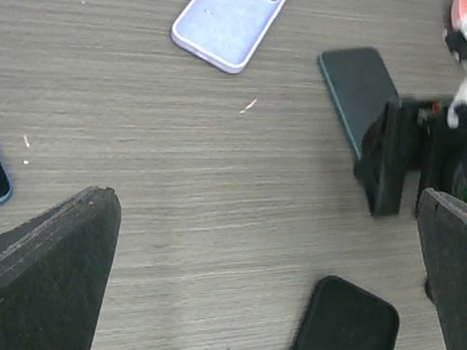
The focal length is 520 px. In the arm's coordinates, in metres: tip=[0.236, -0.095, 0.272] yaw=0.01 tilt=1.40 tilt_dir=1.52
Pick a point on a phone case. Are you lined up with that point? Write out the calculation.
Phone case: at (229, 16)
Spot straight below the gripper: (150, 338)
Gap right in the image: about 0.043 m
Gap up in the image: about 0.300 m
Image right, in the arm's axes = (cos(yaw), sin(yaw)) = (cos(0.01), sin(0.01)) = (1.000, 0.010)
Image up, in the arm's axes = (-sin(yaw), cos(yaw)) = (-0.010, 1.000)
Move = gap right * image right + gap up * image up = 0.043 * (1.000, 0.010) + 0.300 * (-0.010, 1.000) = (0.040, 0.300) m
New position = tip + move = (0.236, -0.095) + (0.040, 0.300) = (0.276, 0.205) m
Length of the move = sqrt(0.040^2 + 0.300^2) = 0.303 m
Lined up (within 0.02 m)? 0.303 >= 0.02, so no
